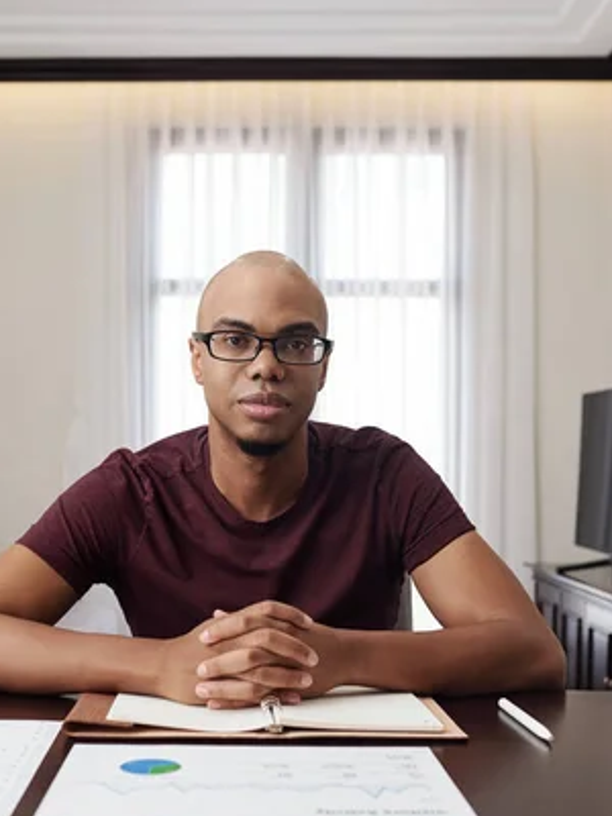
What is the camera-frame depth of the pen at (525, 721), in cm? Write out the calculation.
Edges: (497, 702), (553, 741)
Real size across the line of sight: about 7.1 cm
Size in pixels = sqrt((553 - 497)^2 + (741 - 702)^2) = 68 px
Focal length: about 1050 px
Distance = focal length * real size / size in pixels = 1050 * 7.1 / 68 = 109.6 cm
